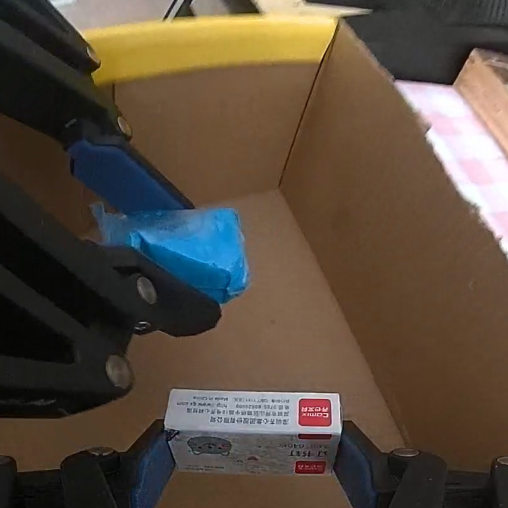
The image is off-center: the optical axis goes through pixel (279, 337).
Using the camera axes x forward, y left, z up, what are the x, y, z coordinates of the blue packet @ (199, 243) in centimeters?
(14.5, 1.6, 2.3)
